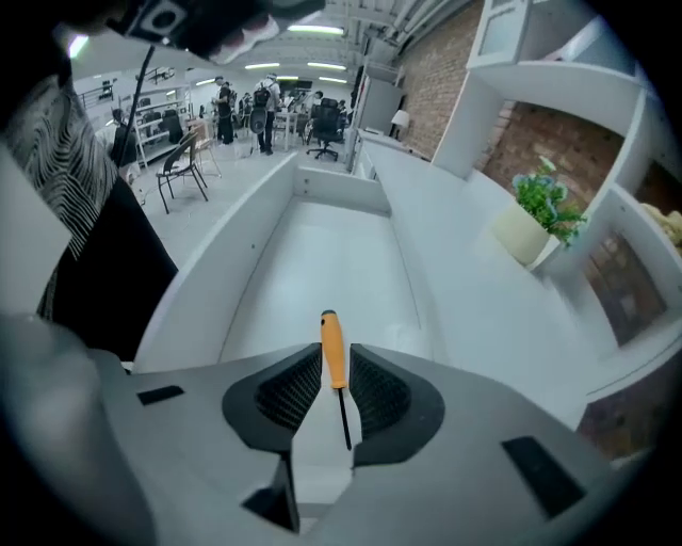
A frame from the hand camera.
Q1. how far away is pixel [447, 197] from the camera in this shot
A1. 312 mm

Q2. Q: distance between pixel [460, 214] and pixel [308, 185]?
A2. 378 mm

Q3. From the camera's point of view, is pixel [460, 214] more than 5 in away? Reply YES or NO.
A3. YES

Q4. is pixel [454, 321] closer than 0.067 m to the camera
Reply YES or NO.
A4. NO

